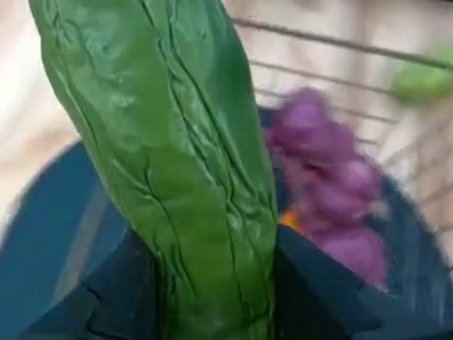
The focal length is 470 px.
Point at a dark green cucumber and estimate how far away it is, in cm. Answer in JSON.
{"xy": [149, 119], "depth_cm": 8.2}
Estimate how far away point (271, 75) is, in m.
0.474
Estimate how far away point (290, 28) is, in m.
0.505
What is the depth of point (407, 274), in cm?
37.4
